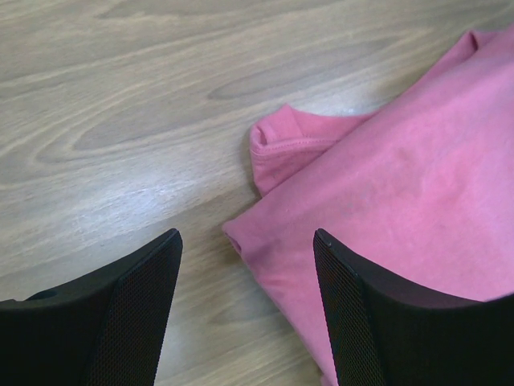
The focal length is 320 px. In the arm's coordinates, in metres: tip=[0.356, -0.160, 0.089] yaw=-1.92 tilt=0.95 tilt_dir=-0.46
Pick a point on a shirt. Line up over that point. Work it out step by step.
Shirt: pixel (401, 185)
Going straight down, the gripper lands at: (238, 227)
Offset right in the image ≈ 0.111 m
Offset up in the image ≈ 0.028 m
Image right, in the arm's axes = (cos(yaw), sin(yaw)) = (cos(-1.92), sin(-1.92)) = (-0.342, -0.940)
Image up, in the arm's axes = (-sin(yaw), cos(yaw)) = (0.940, -0.342)
Move = offset right × image right + offset up × image up = 0.111 × (-0.342, -0.940) + 0.028 × (0.940, -0.342) = (-0.012, -0.114) m
Target = tip + move = (0.356, -0.160) + (-0.012, -0.114) = (0.344, -0.274) m
Distance to move = √((-0.012)² + (-0.114)²) = 0.115 m
Lined up already (within 0.02 m)? 0.115 ≥ 0.02, so no
